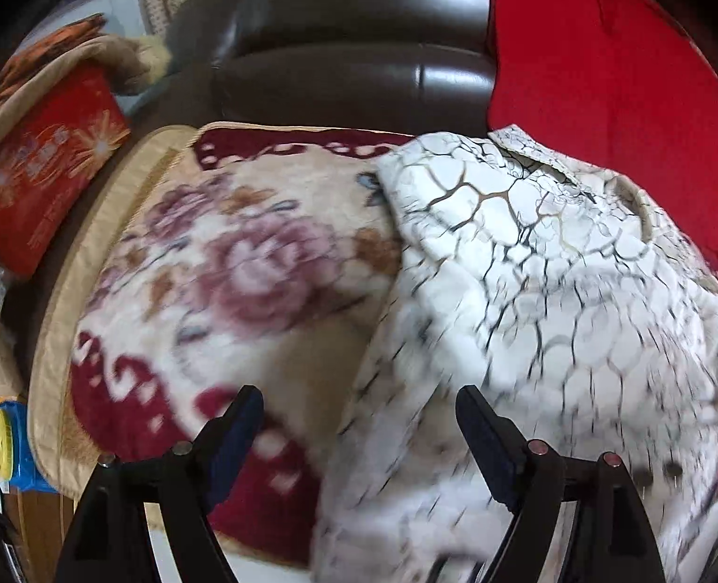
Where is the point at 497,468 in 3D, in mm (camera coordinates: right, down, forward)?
(42, 52, 67)

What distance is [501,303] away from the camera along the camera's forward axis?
0.547ft

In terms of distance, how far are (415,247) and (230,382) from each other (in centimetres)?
14.5

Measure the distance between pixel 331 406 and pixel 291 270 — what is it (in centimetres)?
9.4

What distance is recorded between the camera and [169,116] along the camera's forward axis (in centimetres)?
28.9

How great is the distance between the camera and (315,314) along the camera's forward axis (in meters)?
0.172

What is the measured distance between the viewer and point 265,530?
105mm

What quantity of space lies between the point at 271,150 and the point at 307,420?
27.7cm

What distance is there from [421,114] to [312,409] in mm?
350

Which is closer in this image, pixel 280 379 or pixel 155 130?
pixel 280 379

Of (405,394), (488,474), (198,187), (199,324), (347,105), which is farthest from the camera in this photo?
(347,105)

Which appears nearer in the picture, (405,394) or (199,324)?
(405,394)

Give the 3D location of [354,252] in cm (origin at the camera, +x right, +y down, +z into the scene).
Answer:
(-0.3, -2.7, 19.8)

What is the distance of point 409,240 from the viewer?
0.644 feet

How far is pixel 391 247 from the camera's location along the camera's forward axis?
0.201 m

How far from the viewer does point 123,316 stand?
7.06 inches

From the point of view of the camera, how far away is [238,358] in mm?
156

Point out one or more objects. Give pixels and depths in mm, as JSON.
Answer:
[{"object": "floral blanket", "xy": [245, 271], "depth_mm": 192}]
